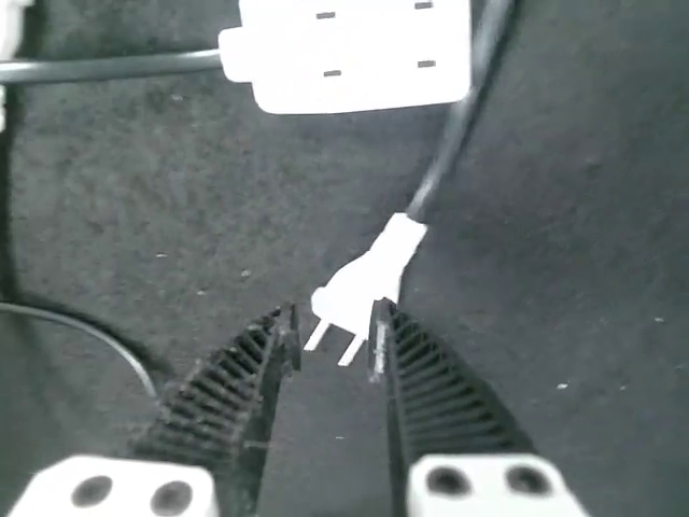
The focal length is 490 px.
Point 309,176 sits 141 mm from the camera.
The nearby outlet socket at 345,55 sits 108 mm from the camera.
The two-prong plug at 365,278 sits 153 mm from the camera.
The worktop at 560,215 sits 143 mm from the camera.
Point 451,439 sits 85 mm from the camera.
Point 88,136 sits 138 mm from the camera.
